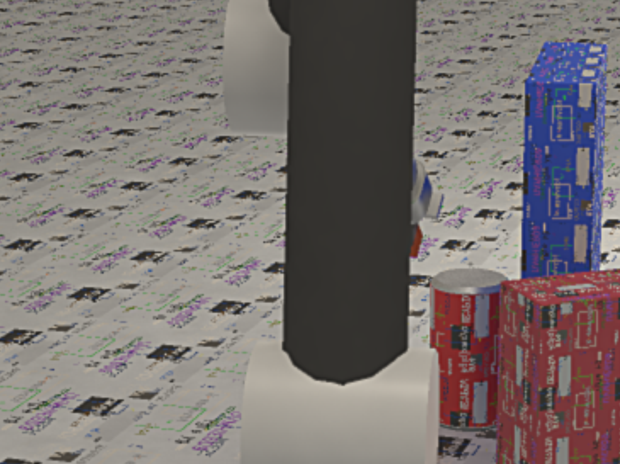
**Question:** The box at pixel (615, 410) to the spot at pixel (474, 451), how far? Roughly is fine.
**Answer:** approx. 24 centimetres

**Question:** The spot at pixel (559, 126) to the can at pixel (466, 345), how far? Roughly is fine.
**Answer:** approx. 23 centimetres

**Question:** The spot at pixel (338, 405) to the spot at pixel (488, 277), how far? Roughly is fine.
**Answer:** approx. 52 centimetres

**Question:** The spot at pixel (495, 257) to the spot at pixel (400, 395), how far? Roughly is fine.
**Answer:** approx. 104 centimetres

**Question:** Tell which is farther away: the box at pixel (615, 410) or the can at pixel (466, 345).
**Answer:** the can

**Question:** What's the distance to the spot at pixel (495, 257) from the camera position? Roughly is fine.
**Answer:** approx. 210 centimetres

